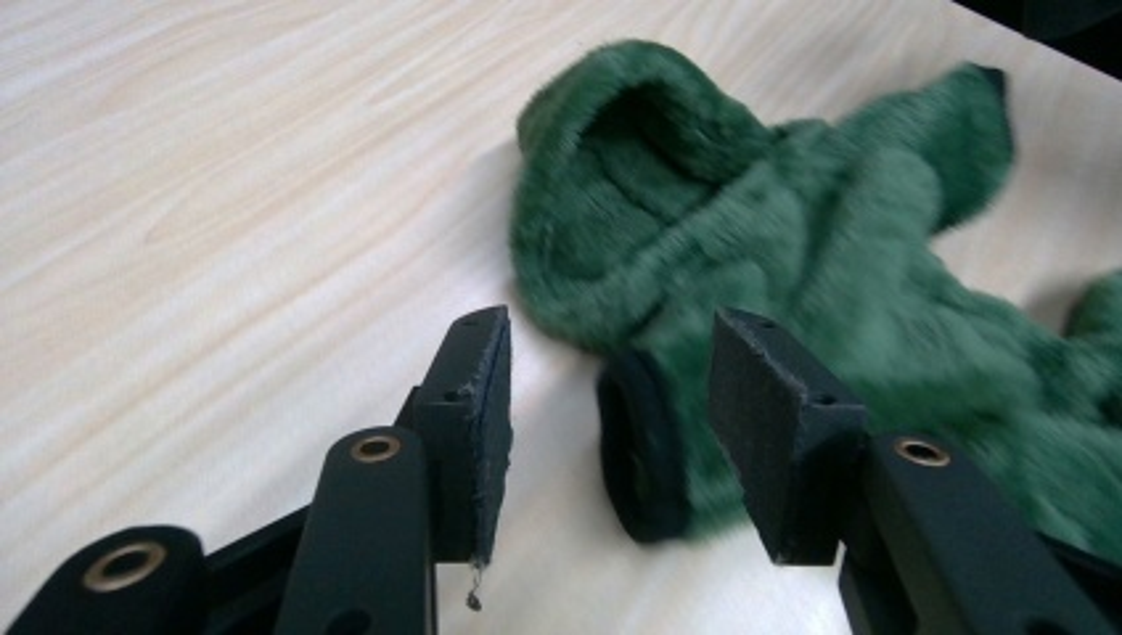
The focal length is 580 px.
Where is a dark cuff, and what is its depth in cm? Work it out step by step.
Pixel: (644, 443)
Opposite edges: (628, 350), (652, 541)
Size in the image = √((652 − 628)² + (541 − 350)²) = 193 px
Physical size ≈ 5.2 cm
Distance = focal length × physical size ÷ size in the image = 580 × 5.2 ÷ 193 = 15.6 cm
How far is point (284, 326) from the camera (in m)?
0.183
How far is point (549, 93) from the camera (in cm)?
18.6
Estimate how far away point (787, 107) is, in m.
0.274
